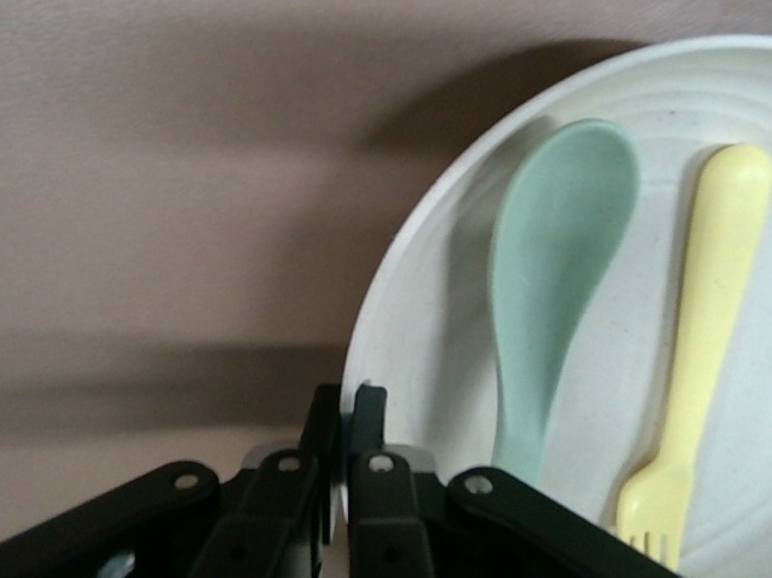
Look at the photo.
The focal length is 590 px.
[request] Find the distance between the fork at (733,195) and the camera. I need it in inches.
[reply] Roughly 6.6 inches.
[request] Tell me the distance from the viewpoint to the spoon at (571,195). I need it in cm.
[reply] Roughly 15.2 centimeters.
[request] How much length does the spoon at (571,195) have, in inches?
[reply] Roughly 3.2 inches.
